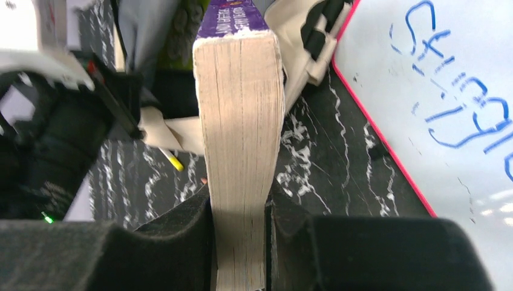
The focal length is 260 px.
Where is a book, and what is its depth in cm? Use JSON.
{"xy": [236, 50], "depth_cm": 6.7}
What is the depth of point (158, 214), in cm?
54.5
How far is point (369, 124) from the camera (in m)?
0.331
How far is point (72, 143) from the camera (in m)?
0.204
